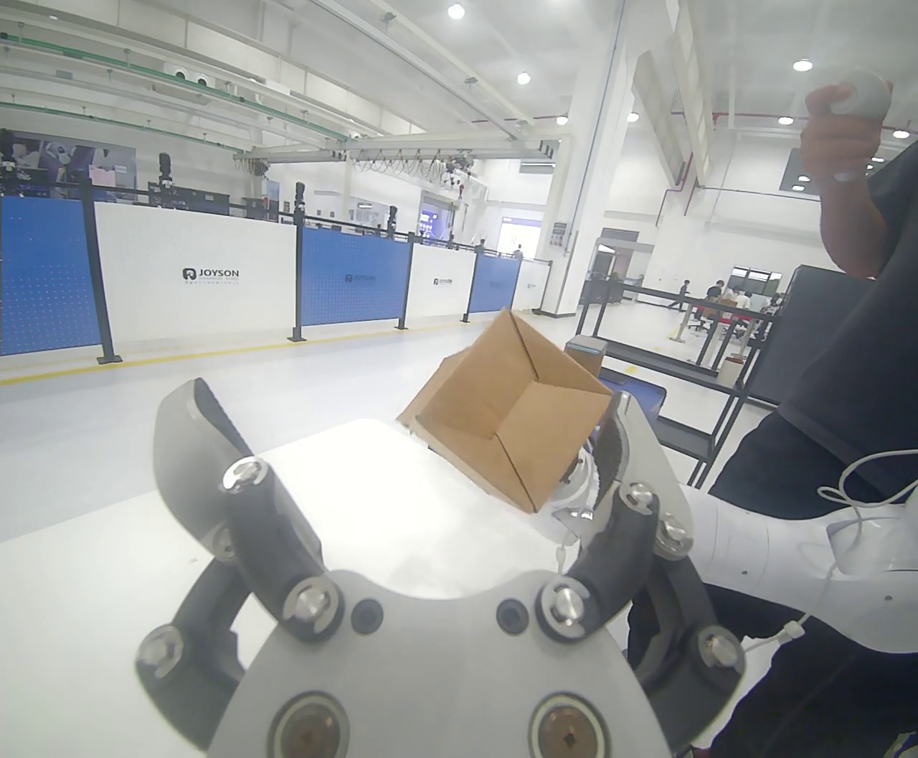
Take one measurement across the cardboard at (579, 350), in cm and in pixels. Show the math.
Real size ≈ 7.9 cm
Edge pixels: (565, 345), (602, 359)
Apparent size = √((602 - 565)² + (359 - 345)²) = 40 px
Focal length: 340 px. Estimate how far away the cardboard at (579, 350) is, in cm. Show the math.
Depth = focal length × real size / apparent size = 340 × 7.9 / 40 = 67.2 cm
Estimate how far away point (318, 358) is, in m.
3.140
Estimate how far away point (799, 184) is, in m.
5.368
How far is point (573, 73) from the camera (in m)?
5.226
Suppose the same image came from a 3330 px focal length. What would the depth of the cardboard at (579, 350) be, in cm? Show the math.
Depth = focal length × real size / apparent size = 3330 × 7.9 / 40 = 657.7 cm
